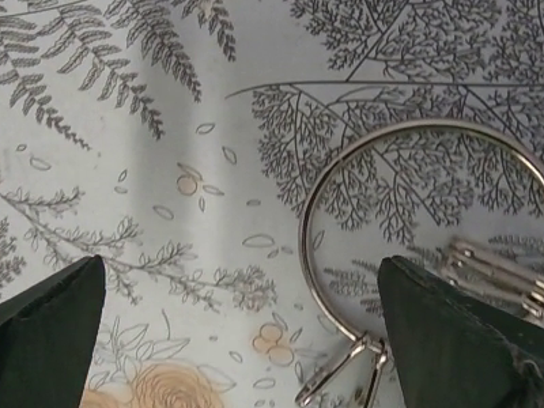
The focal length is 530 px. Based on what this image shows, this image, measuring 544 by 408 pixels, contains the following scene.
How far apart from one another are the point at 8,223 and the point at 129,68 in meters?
0.082

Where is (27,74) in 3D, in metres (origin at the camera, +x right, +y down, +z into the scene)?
(-0.088, -0.047, 0.186)

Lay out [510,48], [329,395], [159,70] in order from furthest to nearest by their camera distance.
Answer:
[329,395] → [159,70] → [510,48]

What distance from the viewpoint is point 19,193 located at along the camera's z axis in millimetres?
200

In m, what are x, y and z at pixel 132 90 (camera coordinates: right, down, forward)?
(-0.048, -0.039, 0.181)

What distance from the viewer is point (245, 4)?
0.166 metres

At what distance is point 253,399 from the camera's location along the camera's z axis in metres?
0.206

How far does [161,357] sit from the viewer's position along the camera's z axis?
0.209m

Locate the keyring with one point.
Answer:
(426, 123)

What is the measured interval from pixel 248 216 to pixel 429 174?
0.061 meters

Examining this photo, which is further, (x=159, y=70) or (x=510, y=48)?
(x=159, y=70)

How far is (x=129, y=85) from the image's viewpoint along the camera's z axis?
0.592ft

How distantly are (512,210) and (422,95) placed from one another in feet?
0.150

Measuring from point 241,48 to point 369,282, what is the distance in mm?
89

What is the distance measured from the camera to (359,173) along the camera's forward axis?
17.5cm

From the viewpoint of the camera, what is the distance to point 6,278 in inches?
8.35

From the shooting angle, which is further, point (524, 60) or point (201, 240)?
point (201, 240)

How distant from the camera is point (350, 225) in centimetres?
18.0
